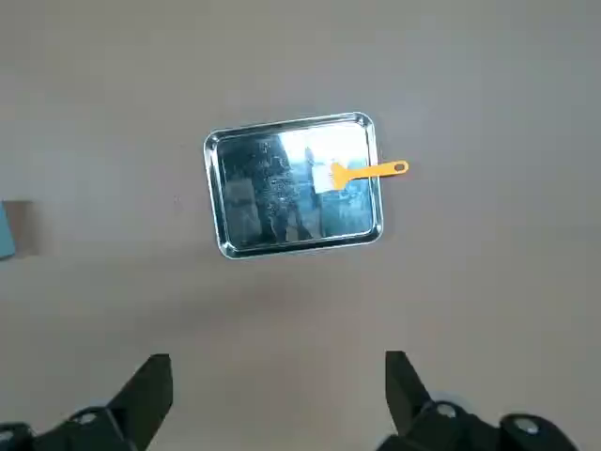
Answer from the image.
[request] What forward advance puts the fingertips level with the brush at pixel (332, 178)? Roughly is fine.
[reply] Roughly 44 centimetres.
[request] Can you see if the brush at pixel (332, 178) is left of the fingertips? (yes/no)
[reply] No
